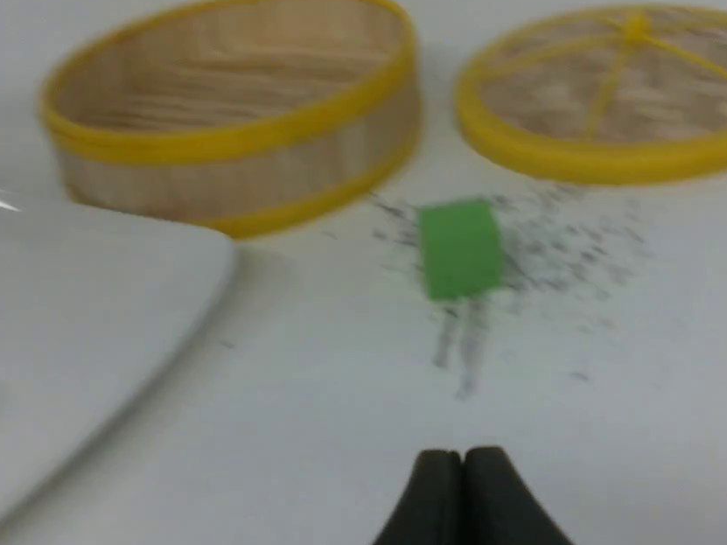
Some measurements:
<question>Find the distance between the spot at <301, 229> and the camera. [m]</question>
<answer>0.428 m</answer>
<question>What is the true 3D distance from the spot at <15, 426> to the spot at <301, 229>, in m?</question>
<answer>0.166 m</answer>
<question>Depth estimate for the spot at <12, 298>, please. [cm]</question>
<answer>41.2 cm</answer>
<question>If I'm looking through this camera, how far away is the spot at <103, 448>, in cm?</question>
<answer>32.2 cm</answer>
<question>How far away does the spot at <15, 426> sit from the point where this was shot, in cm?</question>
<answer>33.7 cm</answer>
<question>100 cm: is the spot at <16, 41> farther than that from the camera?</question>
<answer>Nope</answer>
